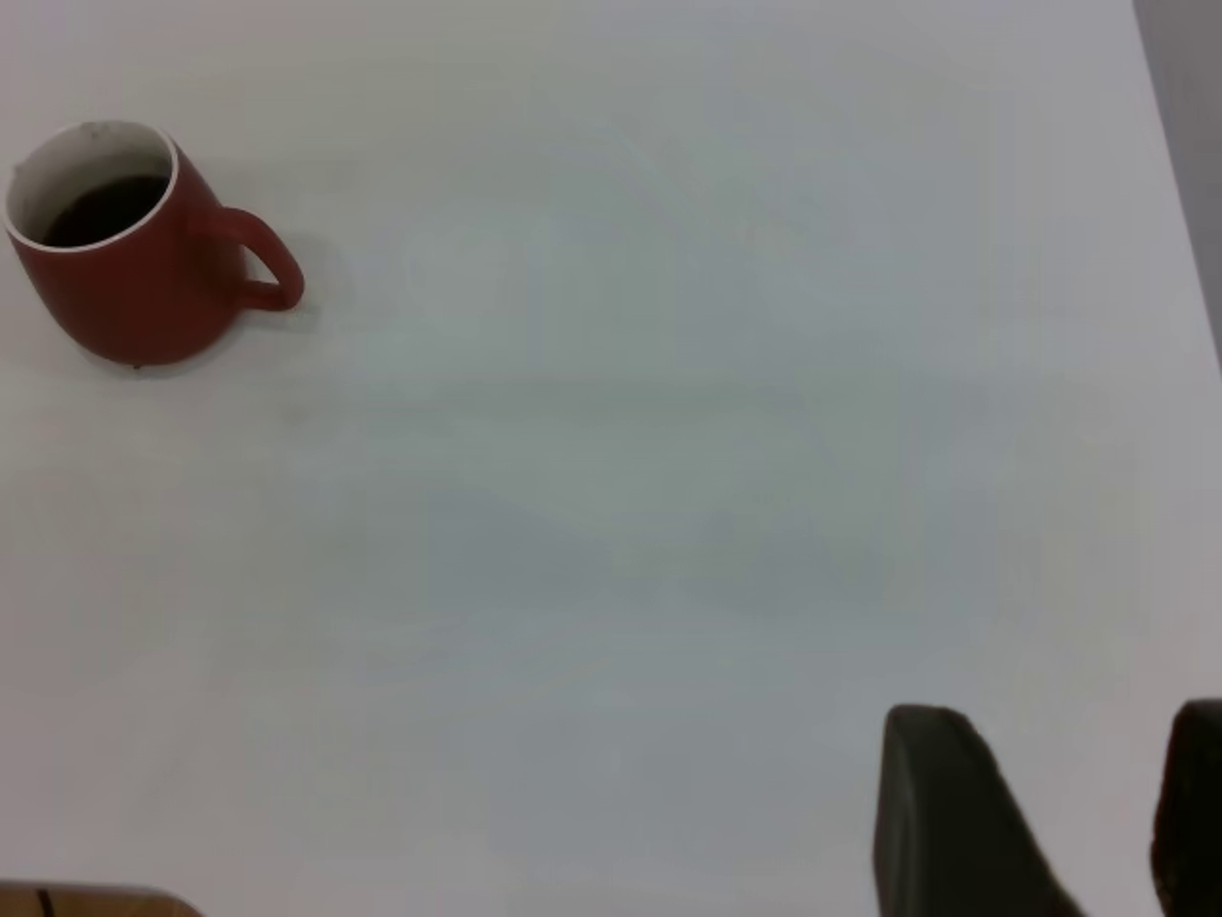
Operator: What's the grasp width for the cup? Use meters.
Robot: about 0.087 m
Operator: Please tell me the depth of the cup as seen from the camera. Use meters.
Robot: about 0.510 m
